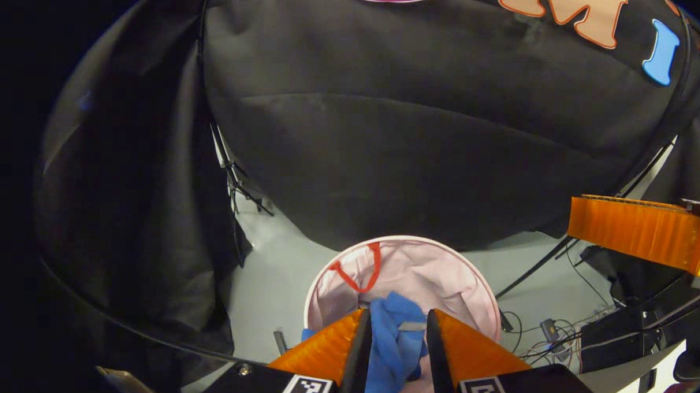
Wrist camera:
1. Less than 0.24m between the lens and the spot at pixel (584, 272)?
no
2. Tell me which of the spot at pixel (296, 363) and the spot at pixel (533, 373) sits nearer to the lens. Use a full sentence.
Of the spot at pixel (296, 363) and the spot at pixel (533, 373), the lower depth value goes to the spot at pixel (533, 373).
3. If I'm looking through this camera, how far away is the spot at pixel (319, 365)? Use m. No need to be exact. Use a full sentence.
Looking through the camera, the spot at pixel (319, 365) is about 0.08m away.
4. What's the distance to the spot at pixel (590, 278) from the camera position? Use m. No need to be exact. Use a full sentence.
In camera coordinates, the spot at pixel (590, 278) has a depth of 0.56m.
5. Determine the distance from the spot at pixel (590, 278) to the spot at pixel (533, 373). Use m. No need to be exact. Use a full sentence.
Taking depth into account, the spot at pixel (590, 278) and the spot at pixel (533, 373) are 1.01m apart.
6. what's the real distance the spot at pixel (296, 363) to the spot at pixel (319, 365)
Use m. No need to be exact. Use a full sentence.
distance from the spot at pixel (296, 363) to the spot at pixel (319, 365) is roughly 0.01m
